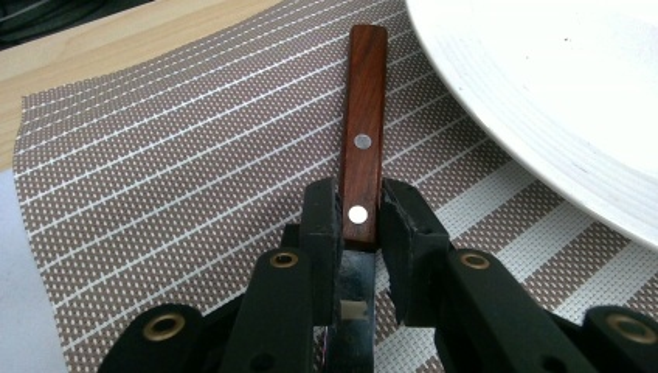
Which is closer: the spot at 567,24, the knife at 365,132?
knife at 365,132
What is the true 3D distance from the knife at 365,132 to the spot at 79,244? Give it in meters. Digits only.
0.097
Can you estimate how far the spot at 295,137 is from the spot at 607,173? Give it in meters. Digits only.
0.096
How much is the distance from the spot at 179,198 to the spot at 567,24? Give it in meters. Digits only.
0.178
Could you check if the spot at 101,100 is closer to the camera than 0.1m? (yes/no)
no
